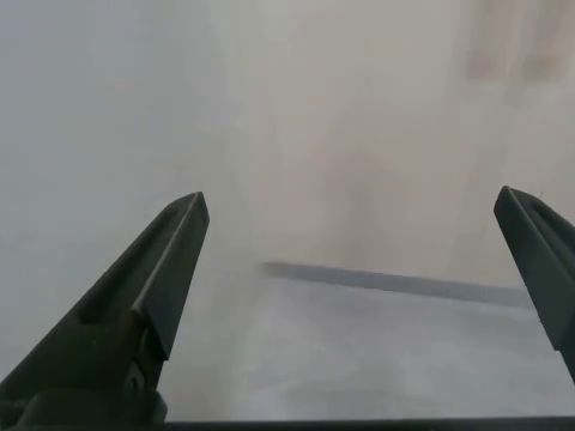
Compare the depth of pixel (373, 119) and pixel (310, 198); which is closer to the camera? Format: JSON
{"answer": "pixel (373, 119)"}
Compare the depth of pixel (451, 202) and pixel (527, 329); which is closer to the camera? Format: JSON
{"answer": "pixel (451, 202)"}
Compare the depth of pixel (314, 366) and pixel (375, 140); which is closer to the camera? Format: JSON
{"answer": "pixel (375, 140)"}
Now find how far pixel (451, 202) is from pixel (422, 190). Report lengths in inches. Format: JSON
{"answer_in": 2.3}
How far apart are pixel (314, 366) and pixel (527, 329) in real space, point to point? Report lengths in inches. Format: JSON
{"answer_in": 18.8}
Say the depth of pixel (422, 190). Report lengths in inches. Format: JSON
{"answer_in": 27.4}
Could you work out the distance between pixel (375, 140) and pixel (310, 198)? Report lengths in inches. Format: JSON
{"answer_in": 6.9}
